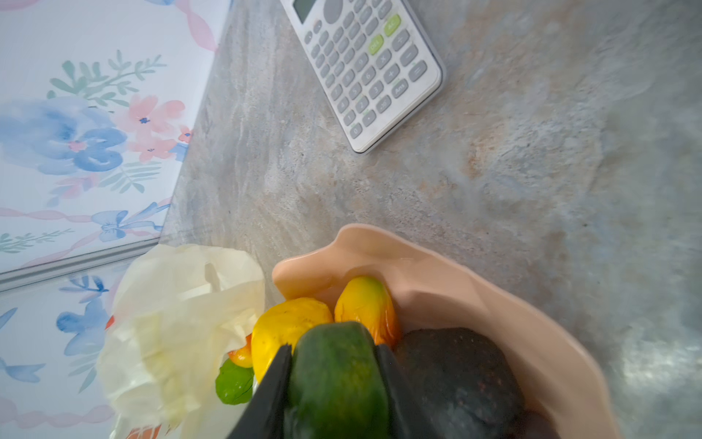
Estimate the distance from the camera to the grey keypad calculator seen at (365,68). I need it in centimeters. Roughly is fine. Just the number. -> 18
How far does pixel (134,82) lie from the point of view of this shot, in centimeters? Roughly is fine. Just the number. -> 34
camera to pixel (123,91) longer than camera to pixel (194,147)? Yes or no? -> no
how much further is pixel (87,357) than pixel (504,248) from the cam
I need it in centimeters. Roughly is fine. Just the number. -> 40
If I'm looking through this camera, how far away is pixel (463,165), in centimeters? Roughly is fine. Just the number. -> 16
